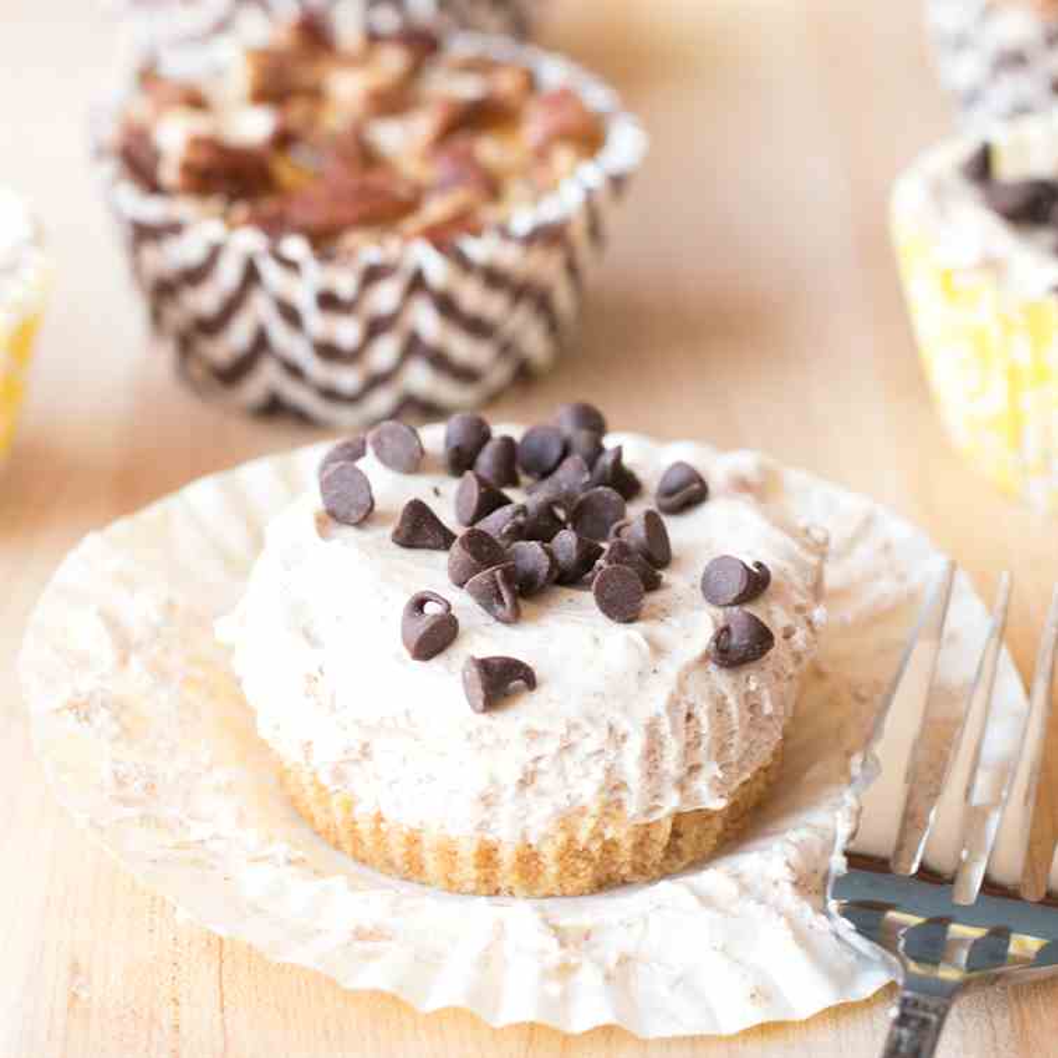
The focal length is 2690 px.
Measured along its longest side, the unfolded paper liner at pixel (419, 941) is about 11.1 cm.
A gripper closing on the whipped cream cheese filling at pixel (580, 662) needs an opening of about 6.3 cm.
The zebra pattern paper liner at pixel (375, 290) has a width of 6.7 cm.
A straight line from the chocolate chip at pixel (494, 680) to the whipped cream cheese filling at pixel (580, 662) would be 1.1 cm long.
